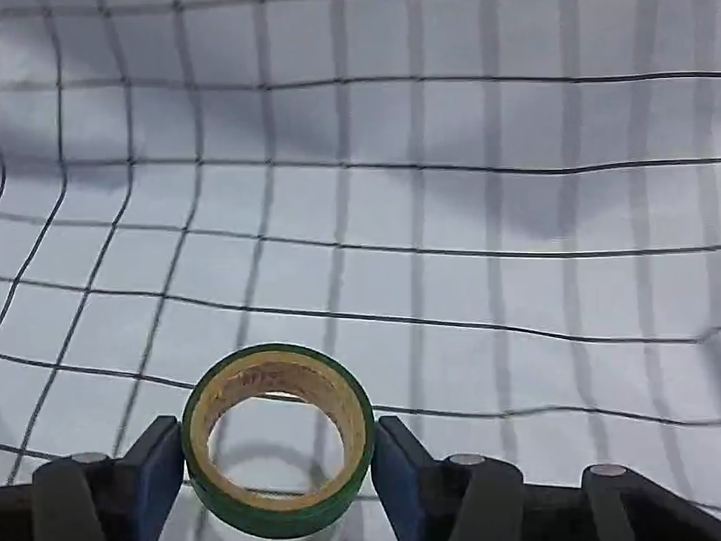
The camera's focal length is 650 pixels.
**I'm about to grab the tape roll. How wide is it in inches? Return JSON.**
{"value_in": 1.5}

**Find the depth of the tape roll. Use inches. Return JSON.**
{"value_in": 6.0}

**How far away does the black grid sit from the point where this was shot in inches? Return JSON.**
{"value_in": 10.0}

